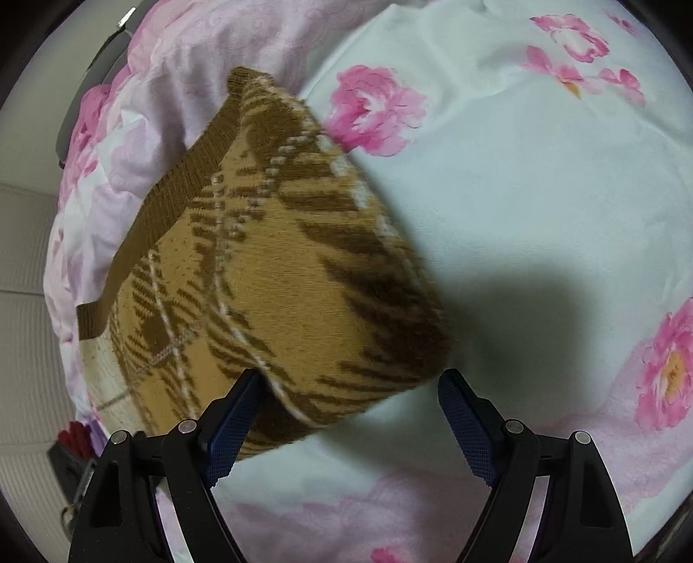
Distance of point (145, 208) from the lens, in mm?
175 mm
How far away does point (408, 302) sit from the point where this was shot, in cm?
10.2 cm
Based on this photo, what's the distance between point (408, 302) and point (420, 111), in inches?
3.7 in
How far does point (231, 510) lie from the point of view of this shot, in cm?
16.8 cm
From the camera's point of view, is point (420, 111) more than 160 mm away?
no
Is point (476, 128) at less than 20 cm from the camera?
yes
